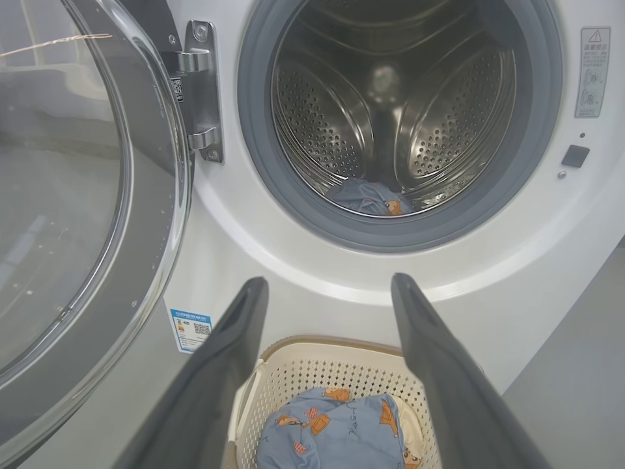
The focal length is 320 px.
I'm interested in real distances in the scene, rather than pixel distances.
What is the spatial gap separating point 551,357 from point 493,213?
1.676ft

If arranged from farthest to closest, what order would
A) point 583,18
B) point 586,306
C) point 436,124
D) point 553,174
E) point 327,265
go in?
point 586,306 → point 436,124 → point 327,265 → point 553,174 → point 583,18

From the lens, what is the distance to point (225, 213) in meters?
0.42

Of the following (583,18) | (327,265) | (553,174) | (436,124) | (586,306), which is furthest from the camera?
(586,306)

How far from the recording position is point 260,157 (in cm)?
37.7

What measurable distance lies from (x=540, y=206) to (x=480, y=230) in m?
0.07

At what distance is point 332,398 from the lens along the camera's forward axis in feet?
1.74

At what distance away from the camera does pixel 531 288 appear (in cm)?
39.9

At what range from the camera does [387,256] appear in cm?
43.0

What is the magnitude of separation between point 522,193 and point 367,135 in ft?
1.22

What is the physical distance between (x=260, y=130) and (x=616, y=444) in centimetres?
78.9

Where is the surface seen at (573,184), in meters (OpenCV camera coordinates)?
(0.295, -0.056, 0.333)

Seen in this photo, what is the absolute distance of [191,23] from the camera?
0.995ft

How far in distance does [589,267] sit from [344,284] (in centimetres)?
31.8

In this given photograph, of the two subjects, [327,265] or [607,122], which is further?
[327,265]

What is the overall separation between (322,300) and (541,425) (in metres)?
0.47

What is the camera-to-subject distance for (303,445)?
1.515ft

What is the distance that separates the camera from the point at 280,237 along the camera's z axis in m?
0.43

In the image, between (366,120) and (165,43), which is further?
(366,120)

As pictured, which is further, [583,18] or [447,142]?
[447,142]

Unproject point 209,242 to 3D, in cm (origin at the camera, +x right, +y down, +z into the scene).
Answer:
(-13.6, 1.1, 43.0)

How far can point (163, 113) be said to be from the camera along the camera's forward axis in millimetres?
204

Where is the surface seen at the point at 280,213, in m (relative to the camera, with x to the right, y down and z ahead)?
(-0.042, -0.027, 0.417)
